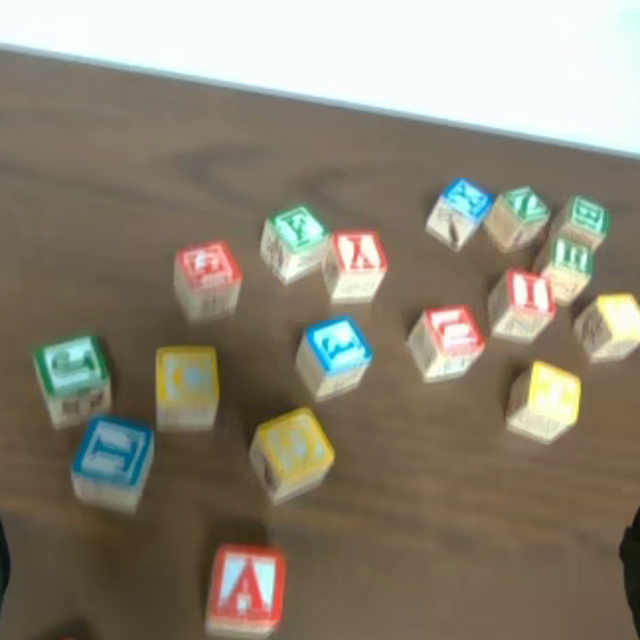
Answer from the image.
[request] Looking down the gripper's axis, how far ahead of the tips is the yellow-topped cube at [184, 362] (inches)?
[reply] 8.2in
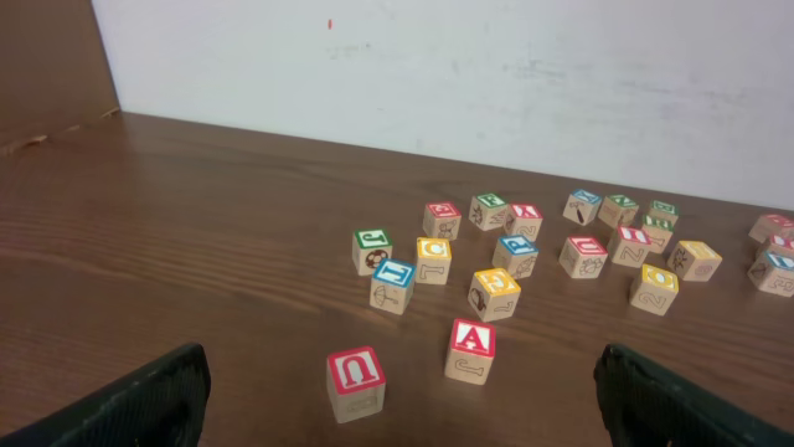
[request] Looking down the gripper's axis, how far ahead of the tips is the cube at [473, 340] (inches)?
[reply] 5.7in
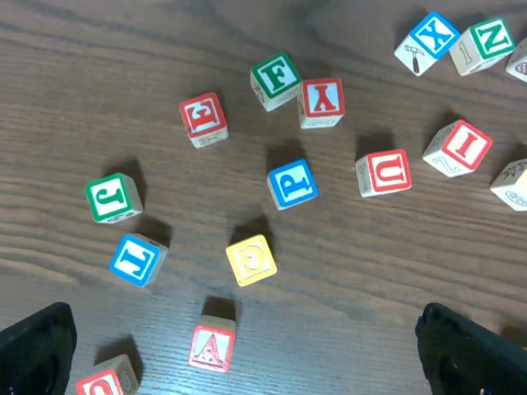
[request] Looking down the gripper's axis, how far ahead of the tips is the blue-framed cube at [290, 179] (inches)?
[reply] 6.9in
